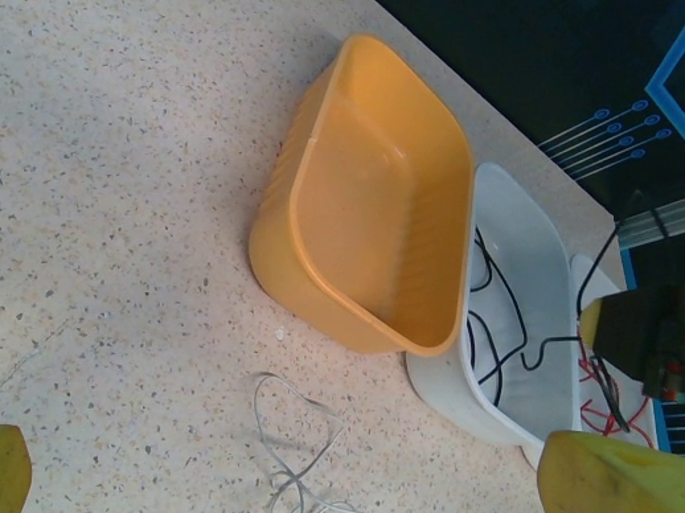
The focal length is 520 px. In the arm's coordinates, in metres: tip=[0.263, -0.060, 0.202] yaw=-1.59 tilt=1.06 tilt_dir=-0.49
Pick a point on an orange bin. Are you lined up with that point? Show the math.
Orange bin: at (359, 245)
Where the gripper would land if lowered vertically: (19, 474)
Error right in the picture ≈ 0.224 m
Error up in the picture ≈ 0.181 m
Picture right, in the arm's axes = (cos(yaw), sin(yaw)) = (cos(-1.59), sin(-1.59)) = (-0.019, -1.000)
Picture up, in the arm's axes = (-sin(yaw), cos(yaw)) = (1.000, -0.019)
Move = error right * picture right + error up * picture up = 0.224 * (-0.019, -1.000) + 0.181 * (1.000, -0.019) = (0.177, -0.227) m
Target = tip + move = (0.263, -0.060) + (0.177, -0.227) = (0.440, -0.287) m
Distance to move = sqrt(0.177^2 + (-0.227)^2) = 0.288 m
Lined up (within 0.02 m)? 0.288 >= 0.02, so no
